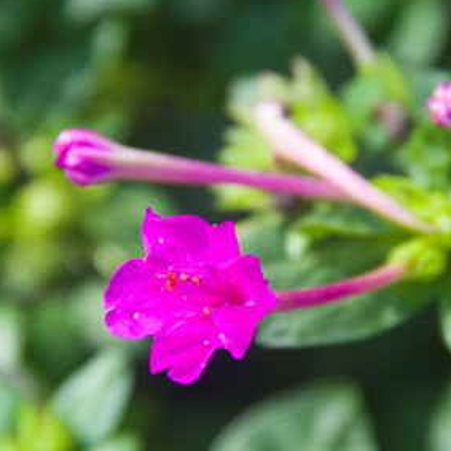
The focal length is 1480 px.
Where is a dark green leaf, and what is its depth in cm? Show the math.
Pixel: (345, 316)
Endpoints: (257, 338), (432, 295)
Span in the image = sqrt((432 - 257)^2 + (338 - 295)^2) = 180 px
Real span ≈ 2.7 cm
Depth = focal length * real span / span in the image = 1480 * 2.7 / 180 = 22.2 cm
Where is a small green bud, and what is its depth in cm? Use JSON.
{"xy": [419, 258], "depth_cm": 21.5}
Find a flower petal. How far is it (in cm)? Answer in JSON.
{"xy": [174, 238], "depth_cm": 20.3}
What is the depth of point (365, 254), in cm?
22.7
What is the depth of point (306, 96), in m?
0.248
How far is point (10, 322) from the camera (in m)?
0.276
